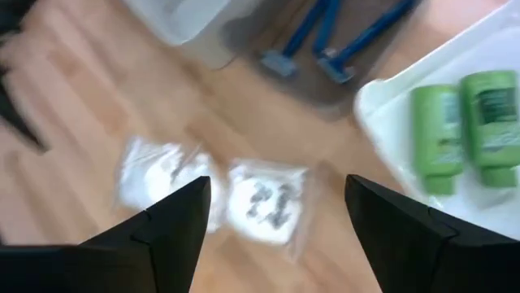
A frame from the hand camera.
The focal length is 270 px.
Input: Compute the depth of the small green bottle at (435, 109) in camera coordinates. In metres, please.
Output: 0.232 metres
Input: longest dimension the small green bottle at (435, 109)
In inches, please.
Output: 3.8 inches
